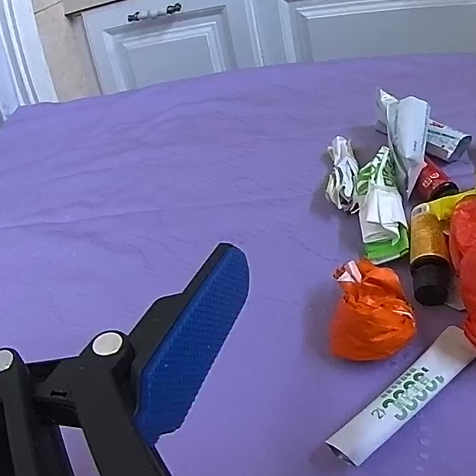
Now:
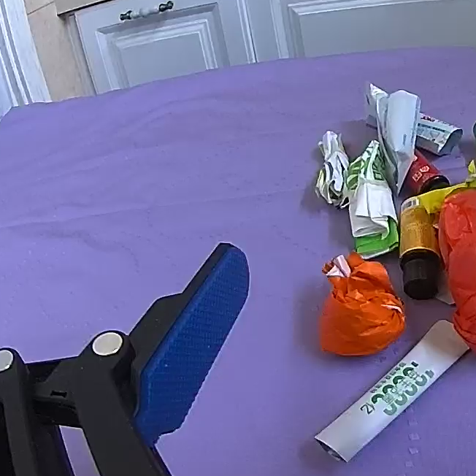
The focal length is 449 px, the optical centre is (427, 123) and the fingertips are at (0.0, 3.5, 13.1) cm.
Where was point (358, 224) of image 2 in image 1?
[368, 230]
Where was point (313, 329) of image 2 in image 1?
[324, 334]
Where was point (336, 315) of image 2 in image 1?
[348, 321]
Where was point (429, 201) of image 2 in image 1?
[440, 207]
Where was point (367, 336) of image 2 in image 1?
[378, 342]
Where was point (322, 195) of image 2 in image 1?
[332, 200]
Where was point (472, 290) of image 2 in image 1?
out of view
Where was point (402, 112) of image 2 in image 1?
[412, 118]
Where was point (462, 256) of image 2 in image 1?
[473, 263]
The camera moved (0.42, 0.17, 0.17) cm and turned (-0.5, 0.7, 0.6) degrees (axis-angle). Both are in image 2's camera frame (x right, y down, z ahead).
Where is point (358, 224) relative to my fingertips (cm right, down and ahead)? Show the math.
Match in image 1: (368, 230)
Lens distortion: small
With the camera's turn undone = (368, 230) rotated by (0.5, -0.7, -0.6) degrees = (364, 227)
Parallax in x = 364 - 358 = 6 px, too small to triangulate
Estimated depth ≈ 27.2 cm
Right of the camera ≈ -4.3 cm
Down from the camera ≈ 6.3 cm
Offset = (right, down, depth) - fingertips = (-4.3, 6.3, 27.2) - (0.0, 3.5, 13.1) = (-4.3, 2.8, 14.1) cm
Between the fingers? no
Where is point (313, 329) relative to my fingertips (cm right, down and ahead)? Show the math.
Match in image 1: (324, 334)
Lens distortion: too large to triangulate
Estimated depth ≈ 22.0 cm
Right of the camera ≈ -6.2 cm
Down from the camera ≈ 11.2 cm
Offset = (right, down, depth) - fingertips = (-6.2, 11.2, 22.0) - (0.0, 3.5, 13.1) = (-6.2, 7.7, 8.9) cm
Between the fingers? no
